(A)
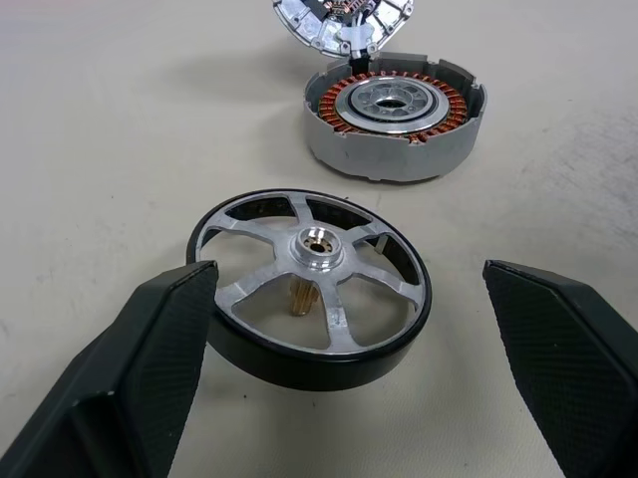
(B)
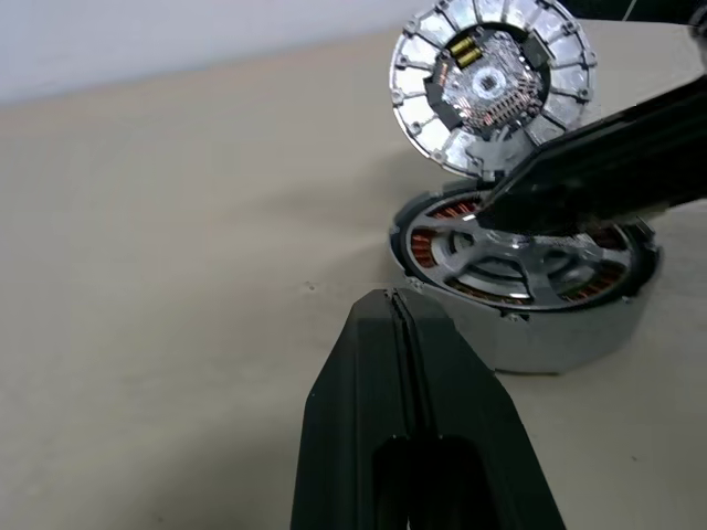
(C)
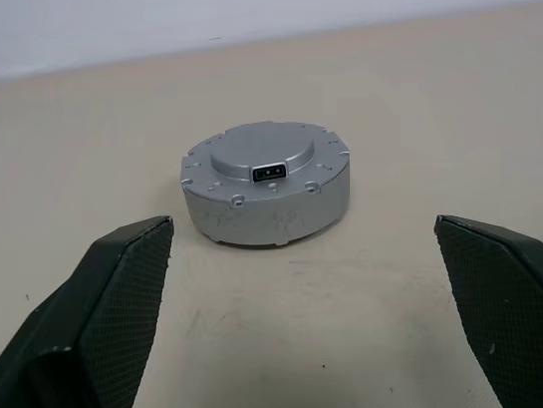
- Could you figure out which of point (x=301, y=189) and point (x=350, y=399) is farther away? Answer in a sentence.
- Between point (x=350, y=399) and point (x=301, y=189), the one that lies farther from the camera is point (x=301, y=189).
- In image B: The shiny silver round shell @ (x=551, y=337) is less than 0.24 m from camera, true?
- Yes.
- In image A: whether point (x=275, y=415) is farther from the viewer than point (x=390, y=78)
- No.
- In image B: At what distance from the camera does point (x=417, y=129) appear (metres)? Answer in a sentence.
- By my estimate, point (x=417, y=129) is 0.194 m from the camera.
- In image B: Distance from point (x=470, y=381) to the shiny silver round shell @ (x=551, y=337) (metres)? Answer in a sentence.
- Going straight from the shiny silver round shell @ (x=551, y=337) to point (x=470, y=381) covers 0.086 m.
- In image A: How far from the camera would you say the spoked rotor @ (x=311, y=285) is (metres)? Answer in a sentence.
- The spoked rotor @ (x=311, y=285) sits 0.119 m from the camera.
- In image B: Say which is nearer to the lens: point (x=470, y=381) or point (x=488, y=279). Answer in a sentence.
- Comparing point (x=470, y=381) with point (x=488, y=279), the nearer to the camera is point (x=470, y=381).
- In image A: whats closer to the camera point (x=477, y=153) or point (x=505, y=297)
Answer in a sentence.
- Comparing point (x=477, y=153) with point (x=505, y=297), the nearer to the camera is point (x=505, y=297).
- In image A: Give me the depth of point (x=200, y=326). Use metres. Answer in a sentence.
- The distance from the camera to point (x=200, y=326) is 0.087 m.
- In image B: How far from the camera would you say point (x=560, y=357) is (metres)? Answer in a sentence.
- Looking through the camera, point (x=560, y=357) is about 0.143 m away.
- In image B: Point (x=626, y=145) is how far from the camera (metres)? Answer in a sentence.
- The camera sees point (x=626, y=145) at a depth of 0.118 m.
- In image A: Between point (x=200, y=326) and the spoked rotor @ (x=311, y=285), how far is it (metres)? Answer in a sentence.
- The distance of the spoked rotor @ (x=311, y=285) from point (x=200, y=326) is about 0.041 m.
